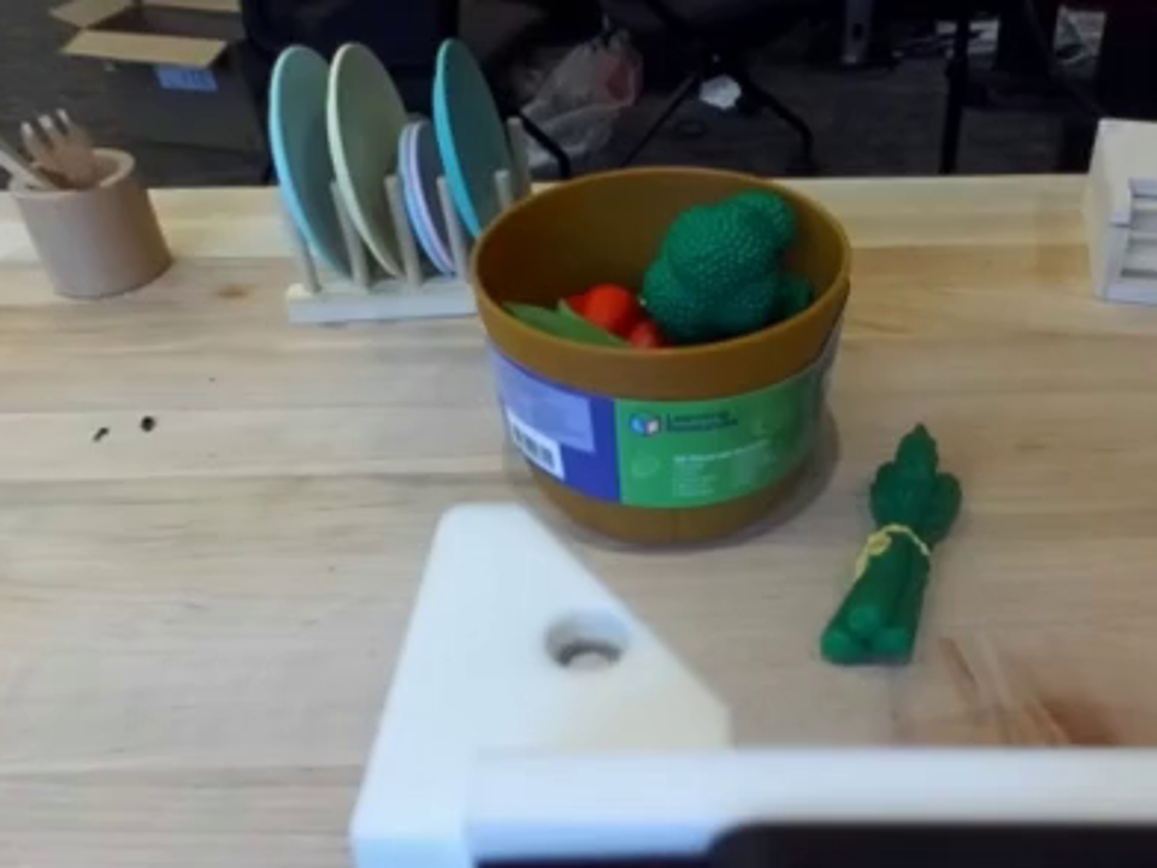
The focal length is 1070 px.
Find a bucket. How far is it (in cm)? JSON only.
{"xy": [662, 435], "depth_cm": 36.4}
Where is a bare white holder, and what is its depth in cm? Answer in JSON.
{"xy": [329, 296], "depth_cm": 53.5}
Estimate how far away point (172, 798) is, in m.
0.326
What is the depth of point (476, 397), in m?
0.487
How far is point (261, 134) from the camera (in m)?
2.793
